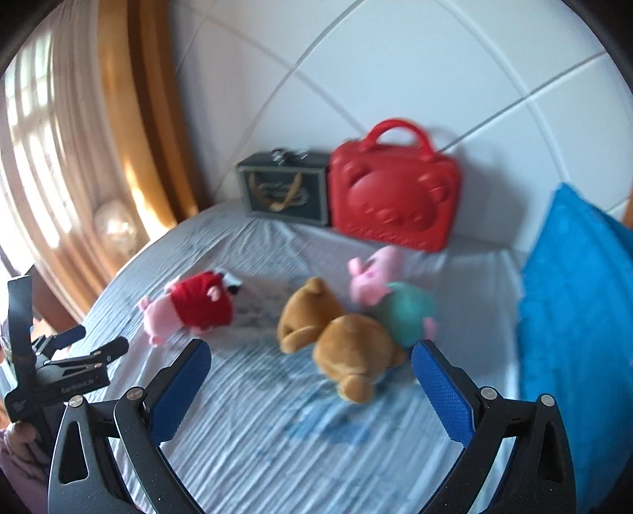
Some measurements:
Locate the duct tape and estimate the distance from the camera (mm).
no duct tape in this image
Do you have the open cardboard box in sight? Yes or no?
no
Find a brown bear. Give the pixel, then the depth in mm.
[336, 339], 296 mm
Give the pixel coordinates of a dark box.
[286, 194]
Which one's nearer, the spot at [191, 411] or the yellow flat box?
can't see any yellow flat box
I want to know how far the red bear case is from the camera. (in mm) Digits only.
464
